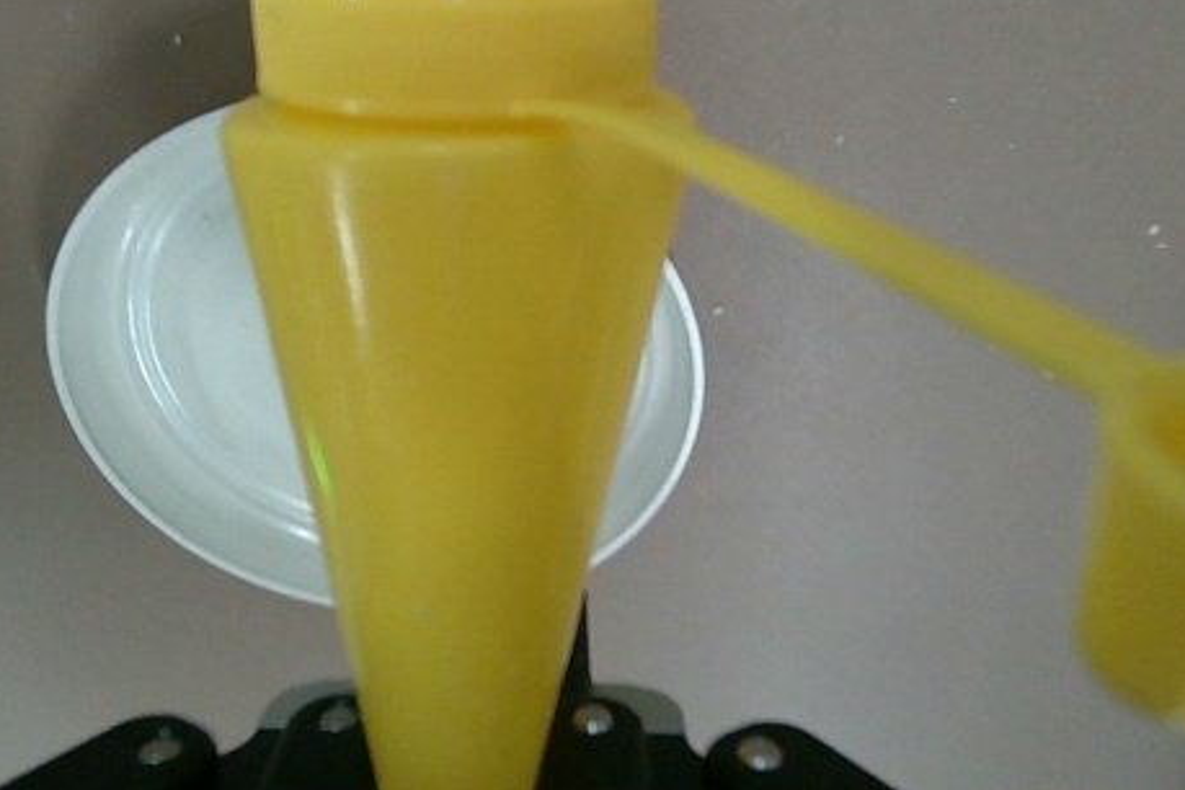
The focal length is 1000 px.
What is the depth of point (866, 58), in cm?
27.7
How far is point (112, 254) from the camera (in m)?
0.29
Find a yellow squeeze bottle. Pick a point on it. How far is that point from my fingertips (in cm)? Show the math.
Where the fingertips would meet: pixel (495, 646), depth ≈ 16.4 cm
Yellow squeeze bottle: pixel (460, 251), depth ≈ 8.5 cm
Forward = object depth − fingertip depth = 8.5 − 16.4 = -7.9 cm
Right of the fingertips ≈ 0.2 cm
Down from the fingertips ≈ -6.2 cm
Total distance = √(forward² + right² + down²) = √((-7.9)² + 0.2² + (-6.2)²) = 10.0 cm
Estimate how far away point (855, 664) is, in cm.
40.8
